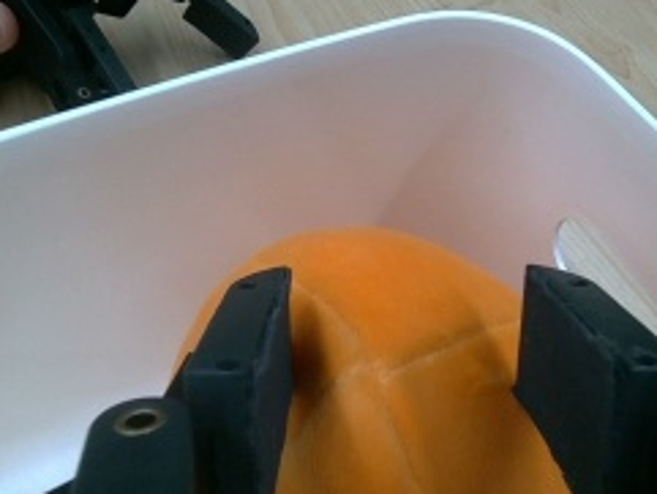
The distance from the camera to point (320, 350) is 3.7 inches.
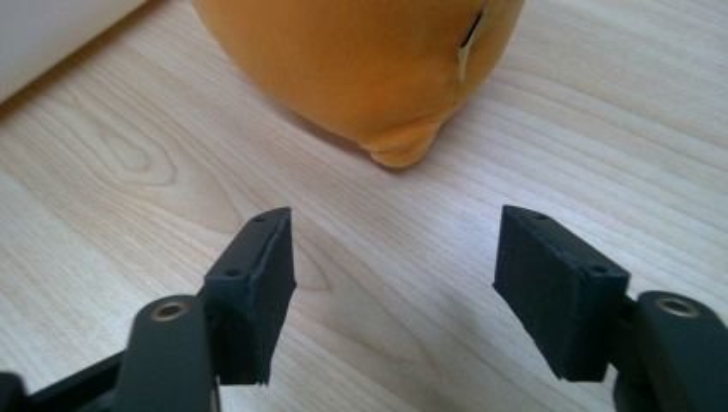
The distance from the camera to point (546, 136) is 6.0 inches.
